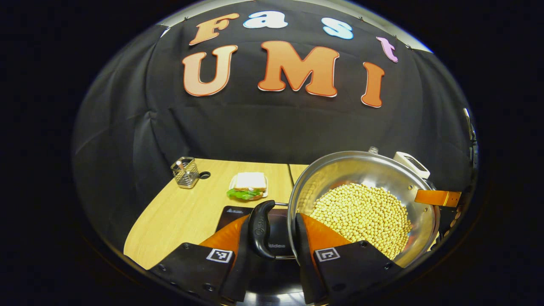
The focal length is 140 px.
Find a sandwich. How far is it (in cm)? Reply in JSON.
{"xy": [250, 184], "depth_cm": 43.8}
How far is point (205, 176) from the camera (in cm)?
54.5
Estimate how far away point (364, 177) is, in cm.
19.6
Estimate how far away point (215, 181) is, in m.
0.517
